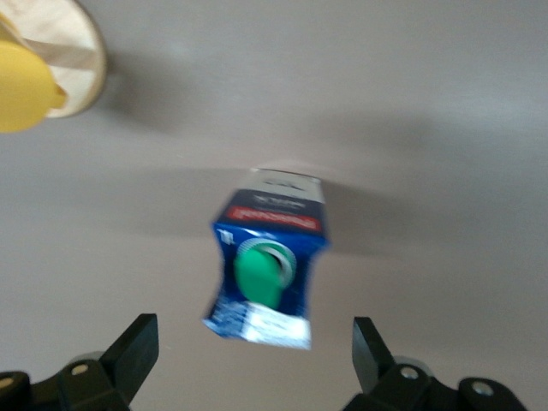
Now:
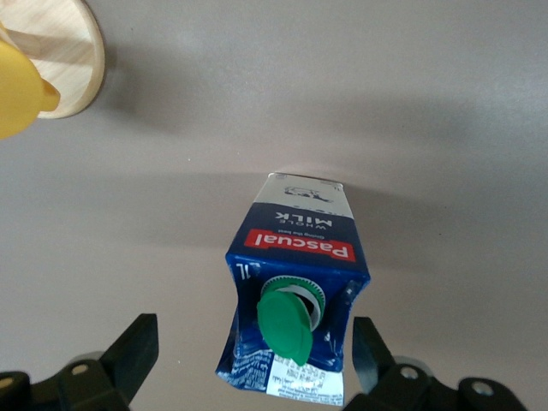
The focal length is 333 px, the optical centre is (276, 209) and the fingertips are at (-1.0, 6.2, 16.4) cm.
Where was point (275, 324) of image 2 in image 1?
[250, 275]
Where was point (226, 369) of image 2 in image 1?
[212, 319]
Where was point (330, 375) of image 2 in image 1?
[297, 321]
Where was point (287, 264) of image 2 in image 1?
[263, 231]
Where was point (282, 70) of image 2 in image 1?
[265, 78]
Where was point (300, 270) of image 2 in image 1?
[274, 236]
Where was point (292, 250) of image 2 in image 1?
[268, 222]
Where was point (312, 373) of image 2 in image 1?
[283, 321]
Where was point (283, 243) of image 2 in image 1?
[261, 217]
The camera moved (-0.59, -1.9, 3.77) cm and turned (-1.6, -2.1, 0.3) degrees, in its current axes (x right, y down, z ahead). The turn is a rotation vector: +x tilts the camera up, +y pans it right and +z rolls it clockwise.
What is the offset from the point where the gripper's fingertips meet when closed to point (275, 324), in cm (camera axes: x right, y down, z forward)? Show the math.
Same point in image 1: (250, 275)
Lens distortion: small
With the camera's turn undone = (250, 275) rotated by (1.6, 2.1, -0.3) degrees = (263, 265)
Shift in y = 265 - 324 = -59 px
Pixels from centre = 265 - 209 = 56 px
Depth = (focal length × move down - pixels from centre × move ahead) / shift = (333 × (-1.9) - 56 × 3.77) / (-59) = (-632.7 - 211.12) / (-59) = -843.82 / (-59) = 14.3 cm
Right of the camera = (x - centre x) × depth / focal length = (275 - 276) × 14.3 / 333 = 0.0 cm
Down from the camera = (y - centre y) × depth / focal length = (324 - 209) × 14.3 / 333 = 4.9 cm
Offset = (right, down, depth) - fingertips = (0.0, 4.9, 14.3) - (-1.0, 6.2, 16.4) = (1.0, -1.3, -2.1) cm
Between the fingers? maybe
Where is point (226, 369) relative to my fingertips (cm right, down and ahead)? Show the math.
Same point in image 1: (212, 319)
Lens distortion: small
With the camera's turn undone = (212, 319) rotated by (1.6, 2.1, -0.3) degrees = (226, 308)
Shift in y = 308 - 369 = -61 px
Pixels from centre = 308 - 209 = 99 px
Depth = (focal length × move down - pixels from centre × move ahead) / shift = (333 × (-1.9) - 99 × 3.77) / (-61) = (-632.7 - 373.23) / (-61) = -1005.93 / (-61) = 16.5 cm
Right of the camera = (x - centre x) × depth / focal length = (226 - 276) × 16.5 / 333 = -2.5 cm
Down from the camera = (y - centre y) × depth / focal length = (369 - 209) × 16.5 / 333 = 7.9 cm
Offset = (right, down, depth) - fingertips = (-2.5, 7.9, 16.5) - (-1.0, 6.2, 16.4) = (-1.5, 1.7, 0.1) cm
Between the fingers? no
